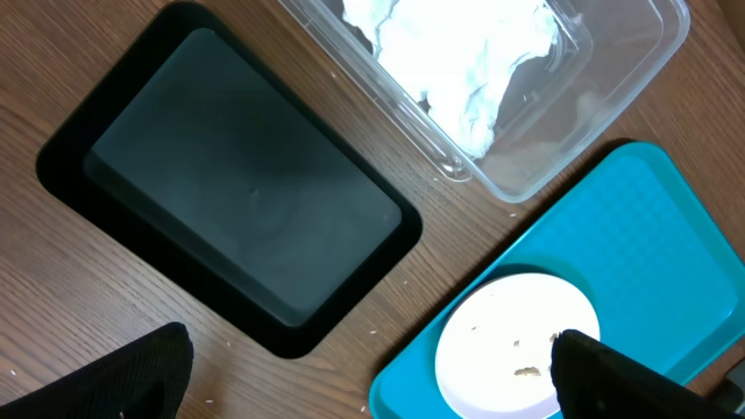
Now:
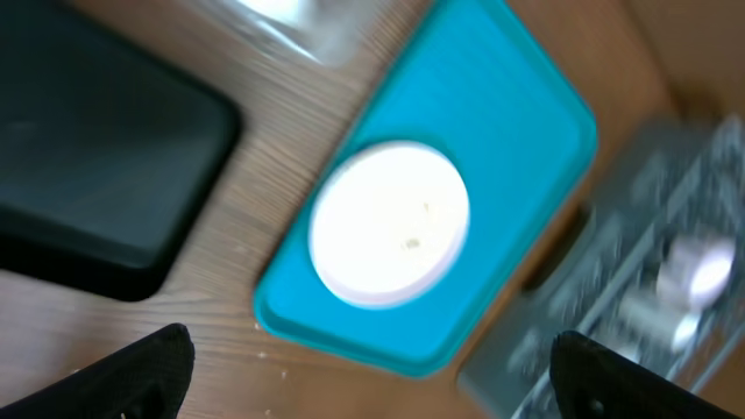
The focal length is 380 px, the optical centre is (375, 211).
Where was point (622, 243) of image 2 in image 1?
out of view
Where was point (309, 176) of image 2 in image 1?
[451, 283]
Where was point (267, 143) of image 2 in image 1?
[424, 246]
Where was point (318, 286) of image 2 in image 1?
[431, 388]
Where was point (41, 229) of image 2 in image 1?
[233, 276]
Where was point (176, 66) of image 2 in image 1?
[374, 172]
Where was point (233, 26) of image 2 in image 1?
[426, 148]
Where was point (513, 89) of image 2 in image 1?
[668, 242]
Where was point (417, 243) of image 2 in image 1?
[536, 372]
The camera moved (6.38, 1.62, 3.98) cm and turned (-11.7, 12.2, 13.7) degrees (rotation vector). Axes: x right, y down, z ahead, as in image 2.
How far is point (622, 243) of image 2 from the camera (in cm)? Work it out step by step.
Same point in image 1: out of view, so can't triangulate
Estimated depth ~ 49.9 cm
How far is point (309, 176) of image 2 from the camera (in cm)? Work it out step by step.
Same point in image 1: (451, 283)
Lens distortion: small
Without the rotation = (451, 283) rotated by (11.7, -12.2, -13.7) degrees = (374, 195)
Shift in x = 374 - 309 = 65 px
Pixels from centre = 374 - 375 = -1 px
Depth = (focal length * move right - pixels from centre * move ahead) / shift = (380 * 6.38 - (-1) * 3.98) / 65 = (2424.4 - (-3.98)) / 65 = 2428.38 / 65 = 37.4 cm
